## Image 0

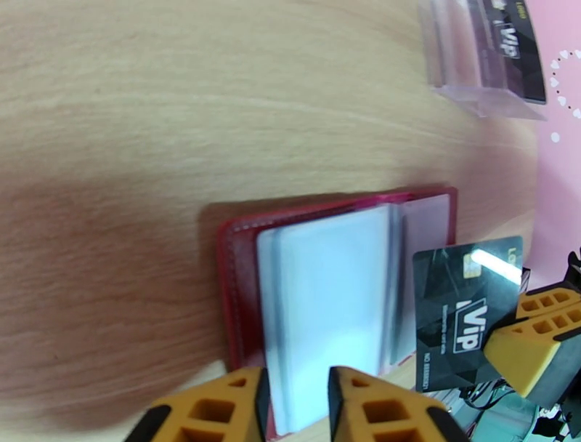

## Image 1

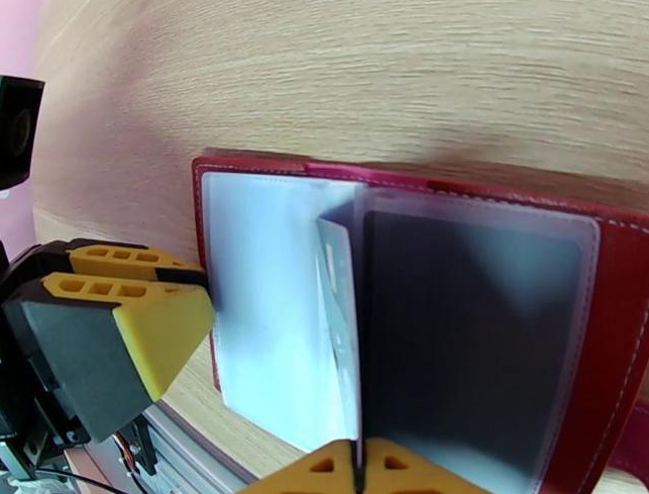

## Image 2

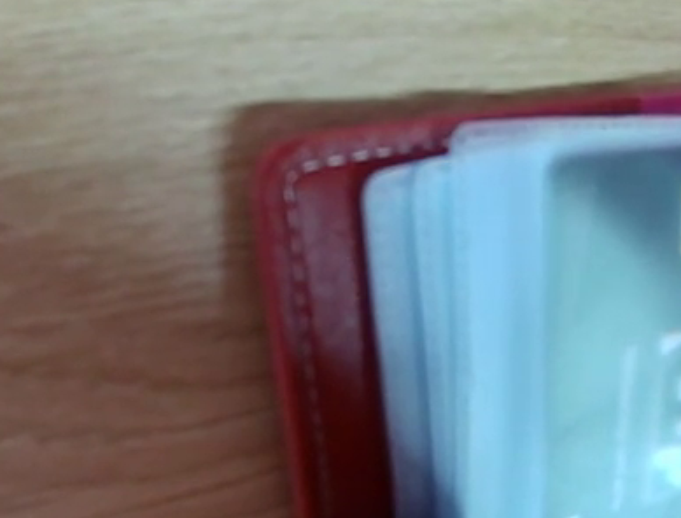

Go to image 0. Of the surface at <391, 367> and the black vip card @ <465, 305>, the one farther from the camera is the surface at <391, 367>.
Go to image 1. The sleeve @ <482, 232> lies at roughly 3 inches from the camera.
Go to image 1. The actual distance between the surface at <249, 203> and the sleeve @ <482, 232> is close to 3 inches.
